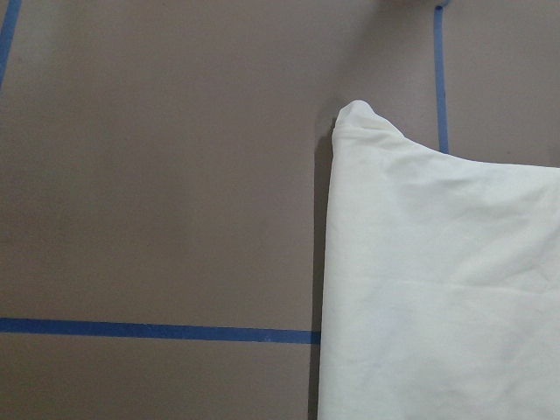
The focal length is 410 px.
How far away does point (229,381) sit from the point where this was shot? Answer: roughly 12.0 inches
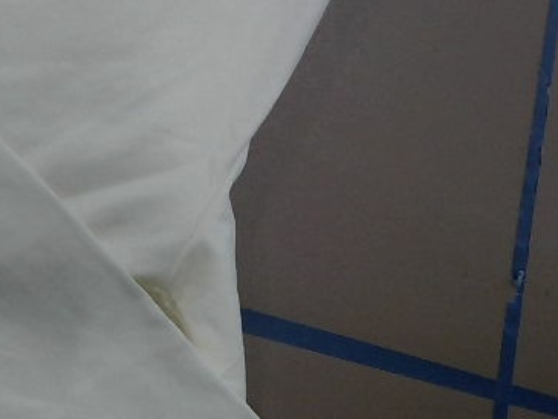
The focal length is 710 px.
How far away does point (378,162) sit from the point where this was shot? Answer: roughly 13.3 inches
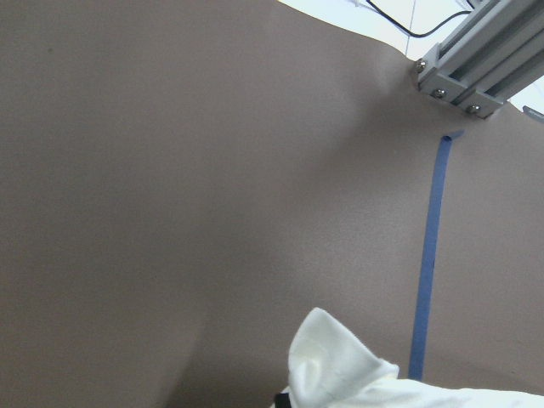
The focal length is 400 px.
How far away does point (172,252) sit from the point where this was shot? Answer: roughly 8.8 inches
